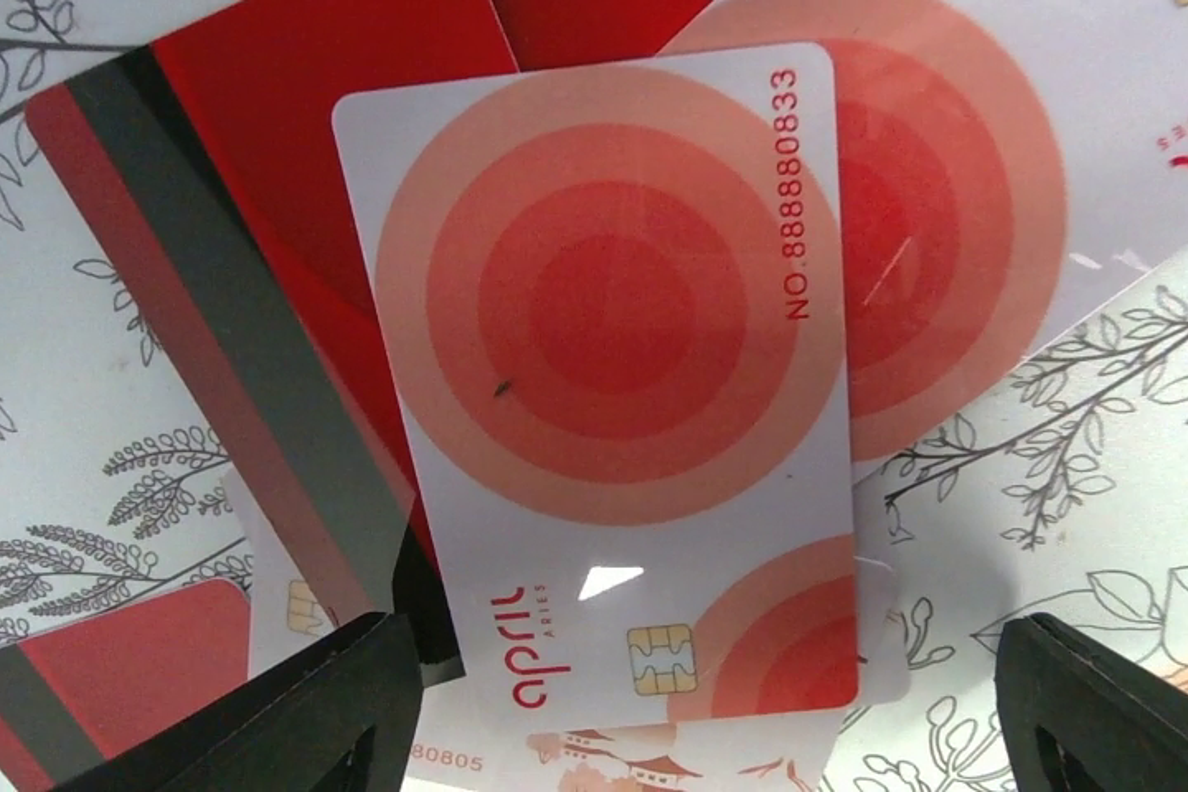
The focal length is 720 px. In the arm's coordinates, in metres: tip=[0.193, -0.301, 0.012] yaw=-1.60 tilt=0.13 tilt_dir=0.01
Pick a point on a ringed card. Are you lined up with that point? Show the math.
Ringed card: at (598, 202)
Where the gripper would land: (710, 637)
Offset right in the image ≈ -0.012 m
Offset up in the image ≈ 0.058 m
Image right, in the arm's axes = (cos(yaw), sin(yaw)) = (cos(-1.60), sin(-1.60)) = (-0.029, -1.000)
Image up, in the arm's axes = (-sin(yaw), cos(yaw)) = (1.000, -0.029)
Move = offset right × image right + offset up × image up = -0.012 × (-0.029, -1.000) + 0.058 × (1.000, -0.029) = (0.058, 0.010) m
Goal = tip + move = (0.193, -0.301) + (0.058, 0.010) = (0.251, -0.291) m
Length of the move = √(0.058² + 0.010²) = 0.059 m
Lined up (within 0.02 m)? 0.059 ≥ 0.02, so no
